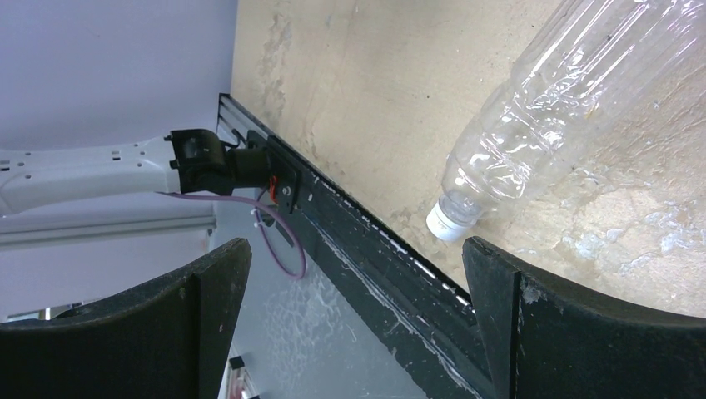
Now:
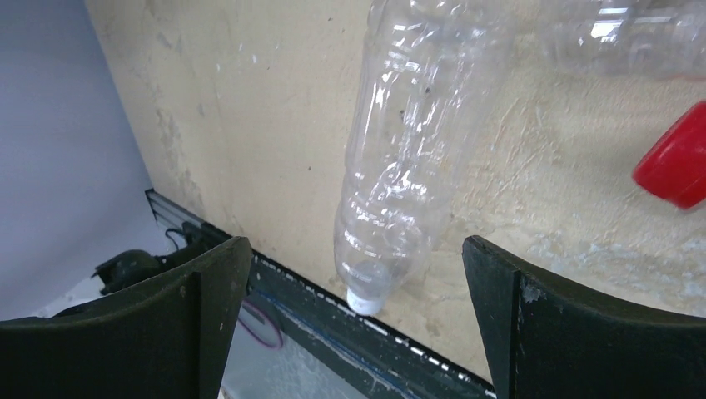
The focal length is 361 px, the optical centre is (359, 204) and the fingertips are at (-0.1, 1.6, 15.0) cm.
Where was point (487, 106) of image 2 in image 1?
[675, 62]
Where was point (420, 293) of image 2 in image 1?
[496, 241]
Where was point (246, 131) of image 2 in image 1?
[370, 49]
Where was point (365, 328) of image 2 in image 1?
[412, 268]
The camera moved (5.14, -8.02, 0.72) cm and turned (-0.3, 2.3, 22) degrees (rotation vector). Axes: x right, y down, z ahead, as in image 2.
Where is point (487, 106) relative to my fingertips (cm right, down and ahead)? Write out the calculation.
Match in image 1: (675, 62)
Lens distortion: small
With the camera's turn undone = (675, 62) rotated by (0.3, -2.3, -22) degrees = (578, -38)
Shift in y = -38 - 106 = -144 px
Pixels from centre = -38 - 204 = -242 px
Depth = (focal length * move down - pixels from centre * move ahead) / shift = (361 * (-8.02) - (-242) * 0.72) / (-144) = (-2895.22 - (-174.24)) / (-144) = -2720.98 / (-144) = 18.9 cm
Right of the camera = (x - centre x) * depth / focal length = (487 - 359) * 18.9 / 361 = 6.7 cm
Down from the camera = (y - centre y) * depth / focal length = (106 - 204) * 18.9 / 361 = -5.1 cm
Offset = (right, down, depth) - fingertips = (6.7, -5.1, 18.9) - (-0.1, 1.6, 15.0) = (6.8, -6.7, 3.9) cm
Between the fingers? no
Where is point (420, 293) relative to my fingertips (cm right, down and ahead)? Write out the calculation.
Match in image 1: (496, 241)
Lens distortion: small
With the camera's turn undone = (496, 241) rotated by (0.3, -2.3, -22) degrees = (483, 188)
Shift in y = 188 - 293 = -105 px
Pixels from centre = 188 - 204 = -16 px
Depth = (focal length * move down - pixels from centre * move ahead) / shift = (361 * (-8.02) - (-16) * 0.72) / (-105) = (-2895.22 - (-11.52)) / (-105) = -2883.7 / (-105) = 27.5 cm
Right of the camera = (x - centre x) * depth / focal length = (420 - 359) * 27.5 / 361 = 4.6 cm
Down from the camera = (y - centre y) * depth / focal length = (293 - 204) * 27.5 / 361 = 6.8 cm
Offset = (right, down, depth) - fingertips = (4.6, 6.8, 27.5) - (-0.1, 1.6, 15.0) = (4.7, 5.2, 12.5) cm
Between the fingers? no
